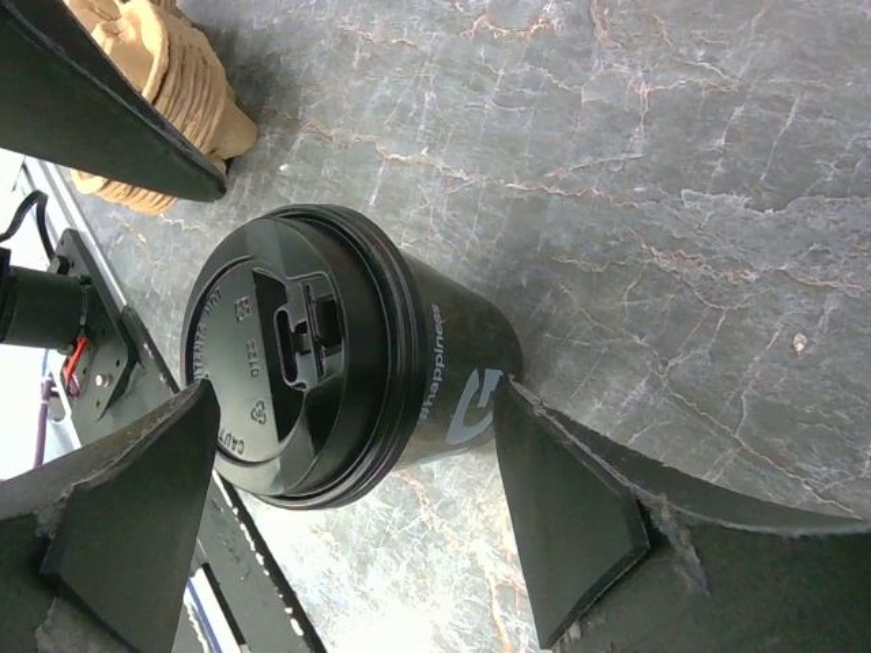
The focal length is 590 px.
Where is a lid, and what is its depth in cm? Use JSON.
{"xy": [285, 332], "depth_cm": 16.1}
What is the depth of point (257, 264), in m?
0.166
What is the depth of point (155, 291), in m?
0.433
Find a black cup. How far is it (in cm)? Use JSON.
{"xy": [353, 353], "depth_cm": 14.0}
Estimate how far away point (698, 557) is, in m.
0.059
